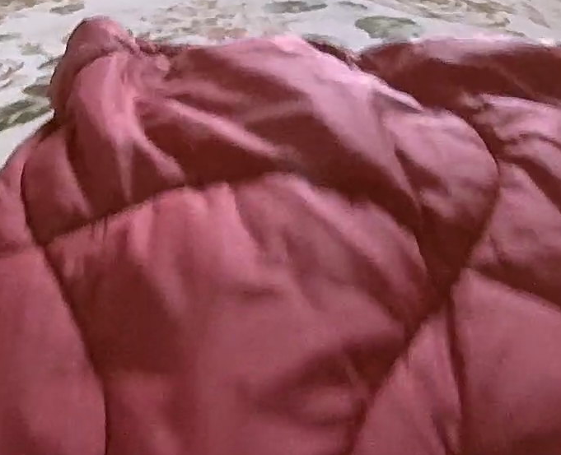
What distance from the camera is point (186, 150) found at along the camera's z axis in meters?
0.203

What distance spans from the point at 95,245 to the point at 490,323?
132mm

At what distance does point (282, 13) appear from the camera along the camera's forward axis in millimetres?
606

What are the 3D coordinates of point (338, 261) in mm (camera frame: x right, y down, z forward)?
(18, 10, 163)

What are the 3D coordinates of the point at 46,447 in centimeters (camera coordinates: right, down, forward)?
(-6.4, 5.8, 12.1)

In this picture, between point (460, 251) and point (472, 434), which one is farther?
point (460, 251)

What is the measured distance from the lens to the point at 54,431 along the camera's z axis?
4.91 inches

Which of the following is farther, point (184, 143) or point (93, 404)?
point (184, 143)

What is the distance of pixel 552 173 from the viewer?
0.196m

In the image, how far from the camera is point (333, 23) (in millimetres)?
584

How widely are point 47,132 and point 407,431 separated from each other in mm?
204

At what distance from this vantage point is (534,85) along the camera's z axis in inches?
10.11

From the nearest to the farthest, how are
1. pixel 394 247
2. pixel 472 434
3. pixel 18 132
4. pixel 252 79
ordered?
pixel 472 434, pixel 394 247, pixel 252 79, pixel 18 132

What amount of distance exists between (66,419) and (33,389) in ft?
0.048

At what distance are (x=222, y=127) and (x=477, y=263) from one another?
0.113 meters

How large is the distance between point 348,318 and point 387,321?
1.2 cm

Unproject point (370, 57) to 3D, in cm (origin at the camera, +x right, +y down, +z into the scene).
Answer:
(5.4, -10.3, 29.5)

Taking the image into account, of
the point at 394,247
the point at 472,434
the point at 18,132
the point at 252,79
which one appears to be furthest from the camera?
the point at 18,132

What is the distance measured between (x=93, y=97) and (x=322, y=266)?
139mm

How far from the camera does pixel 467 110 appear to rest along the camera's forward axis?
241 millimetres

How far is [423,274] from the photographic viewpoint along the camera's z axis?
0.163 m

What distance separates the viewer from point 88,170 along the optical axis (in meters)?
0.196

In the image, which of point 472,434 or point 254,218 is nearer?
point 472,434
